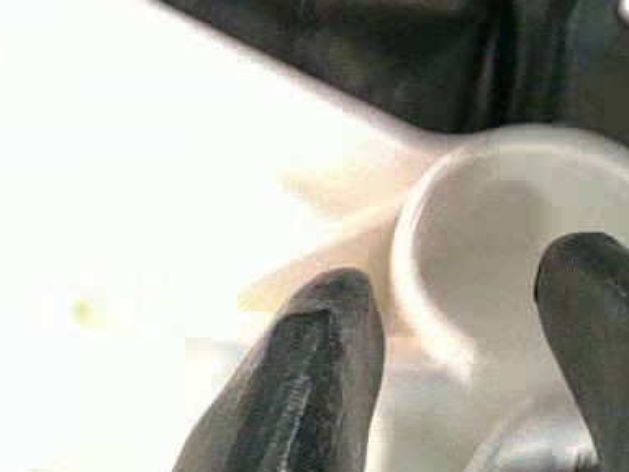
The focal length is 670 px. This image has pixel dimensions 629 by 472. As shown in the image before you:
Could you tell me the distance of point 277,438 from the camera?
0.063 meters

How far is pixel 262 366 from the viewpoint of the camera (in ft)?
0.236

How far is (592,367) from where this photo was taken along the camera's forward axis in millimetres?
79

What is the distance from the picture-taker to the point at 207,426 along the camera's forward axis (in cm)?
6.8

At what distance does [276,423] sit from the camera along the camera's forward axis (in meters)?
0.064

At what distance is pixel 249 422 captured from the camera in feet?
0.214

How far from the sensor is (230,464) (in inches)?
2.44

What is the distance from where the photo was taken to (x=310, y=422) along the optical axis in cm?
6.5
